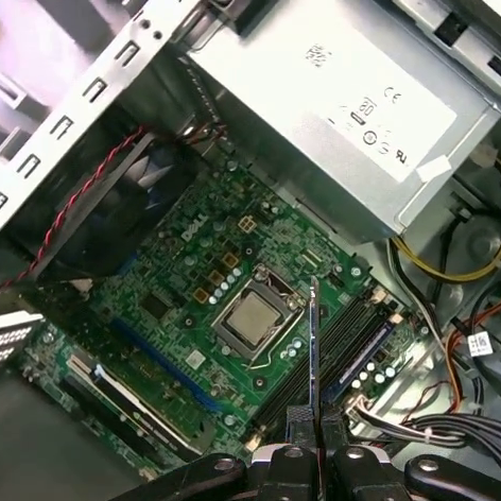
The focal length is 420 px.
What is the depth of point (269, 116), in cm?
20.0
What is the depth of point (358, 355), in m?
0.330
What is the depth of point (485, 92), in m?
0.199
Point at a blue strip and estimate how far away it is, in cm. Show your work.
Position in the image: (208, 402)
Opposite edges: (112, 319), (217, 410)
Size in the image = √((217 - 112)² + (410 - 319)²) = 139 px
True size ≈ 11.0 cm
Distance from the camera = focal length · true size / size in the image = 420 · 11.0 / 139 = 33.2 cm
